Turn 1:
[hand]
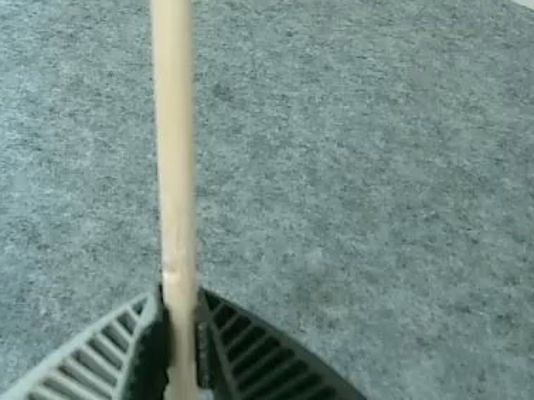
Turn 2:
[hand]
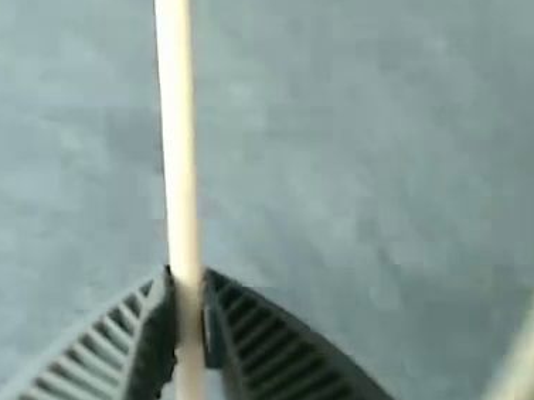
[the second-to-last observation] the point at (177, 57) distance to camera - 11cm
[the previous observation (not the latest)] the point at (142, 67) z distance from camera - 27cm
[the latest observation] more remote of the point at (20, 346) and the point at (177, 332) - the point at (20, 346)
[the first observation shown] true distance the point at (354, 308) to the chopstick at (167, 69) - 13cm
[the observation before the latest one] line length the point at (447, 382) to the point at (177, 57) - 15cm
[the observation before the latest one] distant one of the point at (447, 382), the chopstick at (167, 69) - the point at (447, 382)
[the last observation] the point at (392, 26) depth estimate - 19cm
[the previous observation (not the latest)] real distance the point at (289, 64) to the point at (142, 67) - 6cm
